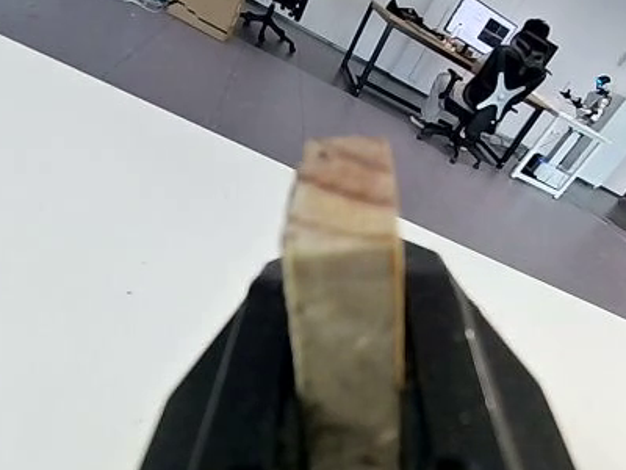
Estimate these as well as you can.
Estimate the distance between the camera and the surface at <337, 202>.
I'd estimate 2.5 in.
Say the depth of the surface at <393, 357>.
About 2.4 in.
Using depth, how far is the surface at <335, 466> from the surface at <337, 202>?
I'd say 1.5 in.
how far away is the surface at <330, 146> from the surface at <393, 357>
I get 1.4 in.
